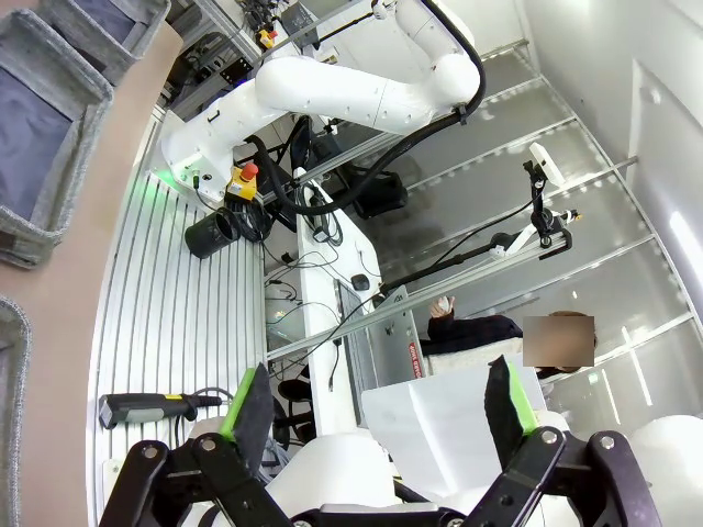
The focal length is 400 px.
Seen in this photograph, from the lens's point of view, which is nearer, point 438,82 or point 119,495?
point 119,495

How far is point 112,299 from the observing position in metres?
0.591

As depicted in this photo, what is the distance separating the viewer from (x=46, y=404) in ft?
1.001

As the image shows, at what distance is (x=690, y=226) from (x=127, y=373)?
9.219ft

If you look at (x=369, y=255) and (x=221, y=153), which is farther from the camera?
(x=369, y=255)

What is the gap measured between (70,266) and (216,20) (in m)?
1.572

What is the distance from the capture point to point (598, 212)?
2.532 metres

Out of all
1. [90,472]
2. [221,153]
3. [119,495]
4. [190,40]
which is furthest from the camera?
[190,40]

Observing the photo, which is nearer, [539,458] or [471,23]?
[539,458]

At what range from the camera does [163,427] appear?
566mm

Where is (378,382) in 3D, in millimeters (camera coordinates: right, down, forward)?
(69, 338, 1163)

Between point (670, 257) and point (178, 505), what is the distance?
3.075 meters

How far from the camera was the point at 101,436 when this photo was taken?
46.6cm

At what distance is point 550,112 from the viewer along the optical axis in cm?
295.8

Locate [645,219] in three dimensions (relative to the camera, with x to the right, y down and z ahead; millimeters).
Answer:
(2096, -370, 2328)

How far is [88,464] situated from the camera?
42.7 cm

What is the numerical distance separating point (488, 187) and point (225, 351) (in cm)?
266.2

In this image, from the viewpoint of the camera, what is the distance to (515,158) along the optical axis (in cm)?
293.8

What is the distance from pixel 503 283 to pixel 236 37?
227.1cm

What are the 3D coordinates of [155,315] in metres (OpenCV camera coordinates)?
(-0.370, 0.084, 0.670)

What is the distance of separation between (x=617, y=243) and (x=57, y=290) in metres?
3.005

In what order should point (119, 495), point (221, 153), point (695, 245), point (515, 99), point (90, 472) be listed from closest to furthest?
point (119, 495) < point (90, 472) < point (221, 153) < point (695, 245) < point (515, 99)

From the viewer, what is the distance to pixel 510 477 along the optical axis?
0.256 ft
